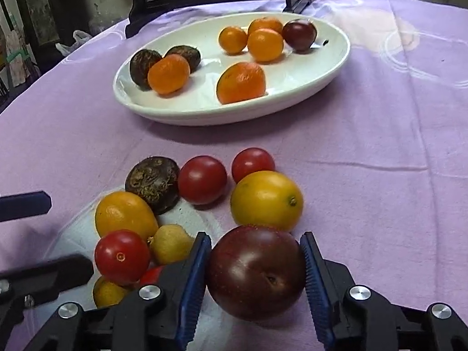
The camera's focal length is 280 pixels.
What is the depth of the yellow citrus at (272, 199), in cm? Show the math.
Actual size ≈ 4.0 cm
Edge pixels: (230, 194), (303, 204)
Apparent size = √((303 - 230)² + (204 - 194)²) = 74 px
Distance = focal length · actual size / apparent size = 280 · 4.0 / 74 = 15.1 cm
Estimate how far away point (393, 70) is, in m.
0.261
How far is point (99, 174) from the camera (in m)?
0.217
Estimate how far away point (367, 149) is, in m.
0.196
